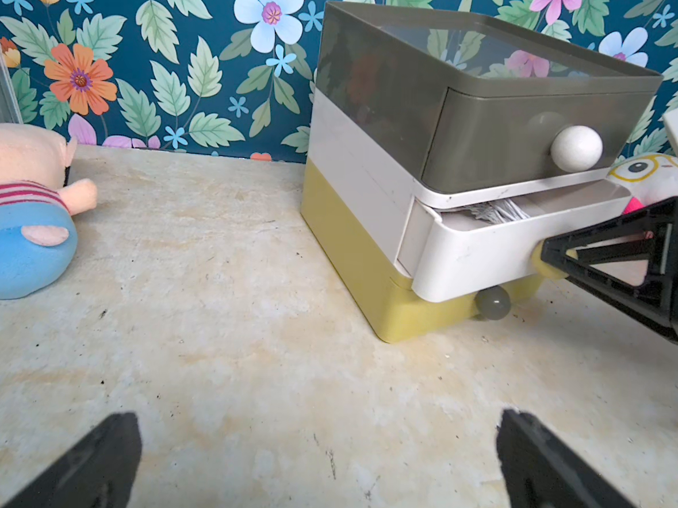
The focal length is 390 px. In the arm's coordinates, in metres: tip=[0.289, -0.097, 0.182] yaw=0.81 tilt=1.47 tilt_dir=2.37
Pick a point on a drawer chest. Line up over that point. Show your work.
Drawer chest: pixel (390, 177)
Where the gripper would land: below the picture
Error right in the picture ≈ 0.053 m
Error up in the picture ≈ 0.204 m
Picture right, in the arm's axes = (cos(yaw), sin(yaw)) = (cos(0.81), sin(0.81)) = (0.689, 0.724)
Picture up, in the arm's axes = (-sin(yaw), cos(yaw)) = (-0.724, 0.689)
Move = error right · picture right + error up · picture up = 0.053 · (0.689, 0.724) + 0.204 · (-0.724, 0.689) = (-0.111, 0.179) m
Goal = tip + move = (0.289, -0.097) + (-0.111, 0.179) = (0.178, 0.082) m
Distance to move = √((-0.111)² + 0.179²) = 0.211 m
Lined up already (within 0.02 m)? 0.211 ≥ 0.02, so no
